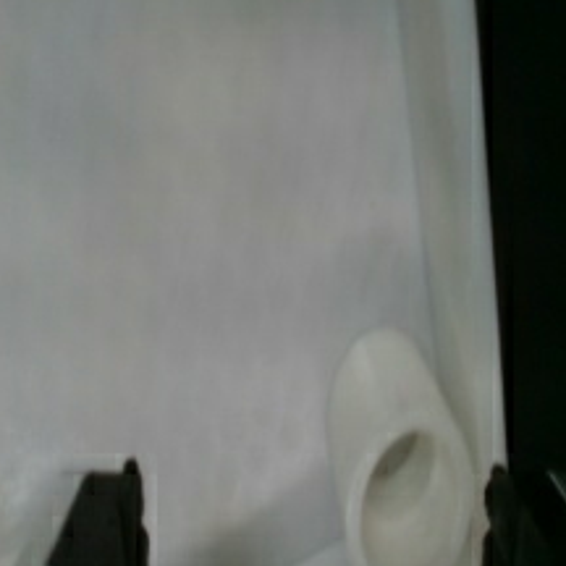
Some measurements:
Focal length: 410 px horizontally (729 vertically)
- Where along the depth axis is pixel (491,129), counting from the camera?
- ~128 millimetres
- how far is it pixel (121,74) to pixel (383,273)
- ~84 millimetres
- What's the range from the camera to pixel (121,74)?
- ~113 millimetres
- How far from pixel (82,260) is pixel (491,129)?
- ~125 millimetres
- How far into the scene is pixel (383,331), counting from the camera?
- ~133 millimetres
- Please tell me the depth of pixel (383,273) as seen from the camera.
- ~131 millimetres
